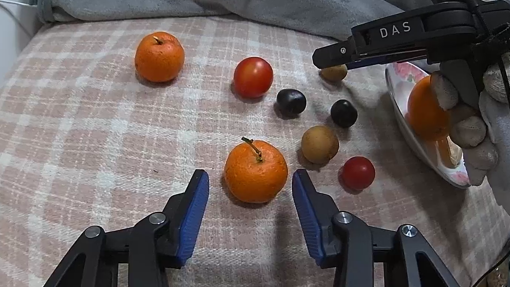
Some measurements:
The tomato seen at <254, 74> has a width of 0.031 m.
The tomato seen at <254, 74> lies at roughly 0.168 m from the camera.
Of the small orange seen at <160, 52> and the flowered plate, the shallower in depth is the small orange.
